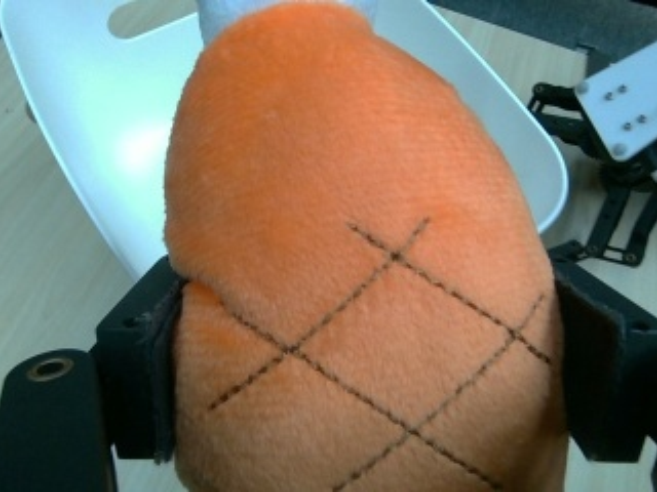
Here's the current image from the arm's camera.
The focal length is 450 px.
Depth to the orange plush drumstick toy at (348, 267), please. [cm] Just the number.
5.9
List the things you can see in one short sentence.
I can see an orange plush toy, black gripper jaws, a white plastic container, a pale wood-look floor, and black mechanical parts with a white plate.
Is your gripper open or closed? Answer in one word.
Open
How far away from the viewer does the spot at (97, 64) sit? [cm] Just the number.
29.0
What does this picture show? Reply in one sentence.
An orange plush toy with dark crisscross stitching sits between the black jaws of your gripper, with a white plastic container behind it.
